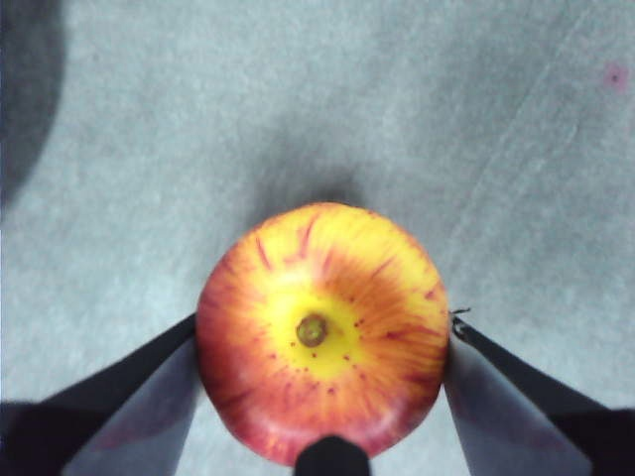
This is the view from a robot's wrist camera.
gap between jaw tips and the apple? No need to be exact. 0.03 metres
